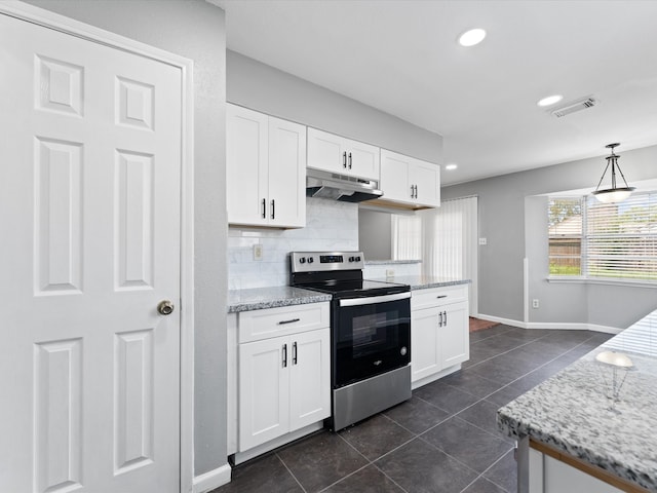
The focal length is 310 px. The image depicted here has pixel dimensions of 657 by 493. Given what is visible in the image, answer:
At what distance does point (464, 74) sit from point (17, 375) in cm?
307

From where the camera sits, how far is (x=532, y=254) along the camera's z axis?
486 centimetres

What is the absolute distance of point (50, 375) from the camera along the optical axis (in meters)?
1.28

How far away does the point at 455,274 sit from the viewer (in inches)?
229

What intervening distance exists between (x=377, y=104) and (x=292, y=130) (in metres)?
0.95

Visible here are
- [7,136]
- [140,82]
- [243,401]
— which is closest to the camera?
[7,136]

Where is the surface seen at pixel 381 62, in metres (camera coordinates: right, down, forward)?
(0.37, -1.29, 2.18)

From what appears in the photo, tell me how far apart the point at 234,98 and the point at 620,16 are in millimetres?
2285

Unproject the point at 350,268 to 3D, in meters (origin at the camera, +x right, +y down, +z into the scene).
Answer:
(0.20, 0.20, 2.88)

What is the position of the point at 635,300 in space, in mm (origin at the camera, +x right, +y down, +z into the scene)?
(4136, 725, 4180)

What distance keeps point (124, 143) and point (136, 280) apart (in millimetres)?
635

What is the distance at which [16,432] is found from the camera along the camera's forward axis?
4.02ft

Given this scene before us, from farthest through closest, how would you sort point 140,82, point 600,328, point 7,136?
1. point 600,328
2. point 140,82
3. point 7,136

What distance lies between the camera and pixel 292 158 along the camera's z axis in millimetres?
2311

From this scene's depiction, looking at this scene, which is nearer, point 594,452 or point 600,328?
point 594,452

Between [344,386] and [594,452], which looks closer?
[594,452]

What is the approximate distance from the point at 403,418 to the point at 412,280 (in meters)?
1.18

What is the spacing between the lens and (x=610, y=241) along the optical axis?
14.6 ft

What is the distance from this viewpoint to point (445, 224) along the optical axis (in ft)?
19.4

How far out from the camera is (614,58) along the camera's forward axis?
6.89 feet

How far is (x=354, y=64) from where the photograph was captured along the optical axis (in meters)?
2.20

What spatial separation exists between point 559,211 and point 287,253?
4.55m

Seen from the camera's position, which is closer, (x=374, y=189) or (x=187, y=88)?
(x=187, y=88)
